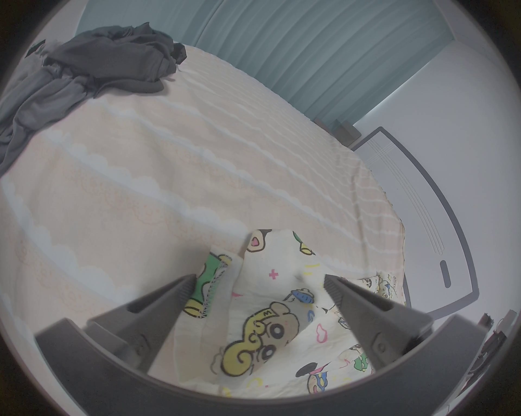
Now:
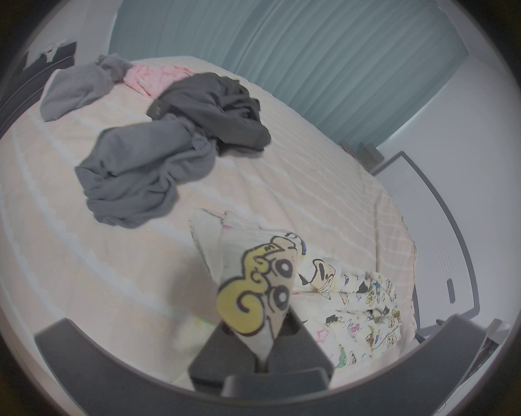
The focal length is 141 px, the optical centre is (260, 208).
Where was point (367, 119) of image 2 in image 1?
[341, 94]
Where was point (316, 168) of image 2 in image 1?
[265, 120]
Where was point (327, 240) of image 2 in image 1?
[259, 207]
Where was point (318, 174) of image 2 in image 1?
[266, 125]
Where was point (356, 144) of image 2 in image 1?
[331, 121]
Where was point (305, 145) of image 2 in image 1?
[256, 101]
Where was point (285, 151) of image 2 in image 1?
[214, 96]
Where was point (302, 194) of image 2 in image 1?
[220, 135]
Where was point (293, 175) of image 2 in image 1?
[212, 115]
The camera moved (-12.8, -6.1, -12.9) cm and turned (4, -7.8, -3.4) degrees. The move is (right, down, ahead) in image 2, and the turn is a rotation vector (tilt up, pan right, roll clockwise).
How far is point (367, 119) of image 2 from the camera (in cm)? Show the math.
In image 1: (341, 94)
Lens distortion: too large to triangulate
Estimated depth ≈ 110.5 cm
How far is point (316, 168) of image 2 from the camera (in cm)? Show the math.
In image 1: (265, 120)
Lens distortion: too large to triangulate
Estimated depth ≈ 47.4 cm
